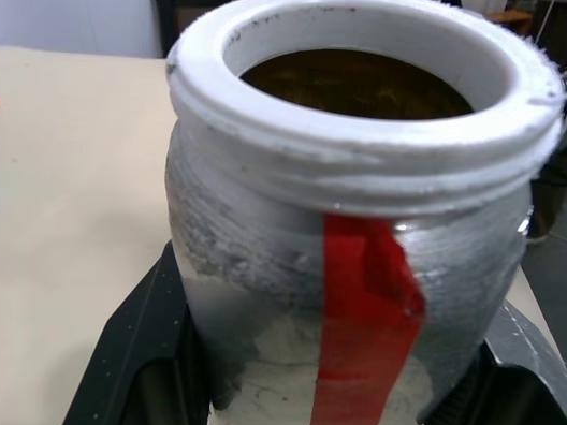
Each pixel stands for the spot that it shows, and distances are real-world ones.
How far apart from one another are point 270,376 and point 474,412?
0.104 ft

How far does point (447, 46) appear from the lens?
0.195 ft

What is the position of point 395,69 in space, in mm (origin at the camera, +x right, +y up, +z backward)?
(17, 22, -65)

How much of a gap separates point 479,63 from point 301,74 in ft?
0.084

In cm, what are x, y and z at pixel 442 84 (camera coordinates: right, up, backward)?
(2.4, 1.9, -6.3)

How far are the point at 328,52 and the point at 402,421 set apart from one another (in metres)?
0.057

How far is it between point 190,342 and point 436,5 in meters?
0.061

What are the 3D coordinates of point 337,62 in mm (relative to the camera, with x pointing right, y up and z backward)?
(8, 23, -66)

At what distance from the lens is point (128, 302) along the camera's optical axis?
0.067 m

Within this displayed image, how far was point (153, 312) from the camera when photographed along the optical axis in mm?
64

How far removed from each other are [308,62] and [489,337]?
5.0 cm

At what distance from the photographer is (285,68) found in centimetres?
6.5

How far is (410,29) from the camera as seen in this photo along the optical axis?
0.198 ft

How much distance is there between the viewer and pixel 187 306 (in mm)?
65

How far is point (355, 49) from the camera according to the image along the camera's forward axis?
0.210 ft

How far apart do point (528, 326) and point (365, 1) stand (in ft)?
0.184

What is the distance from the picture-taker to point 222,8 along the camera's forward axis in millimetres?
59

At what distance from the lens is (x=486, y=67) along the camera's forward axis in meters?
0.057
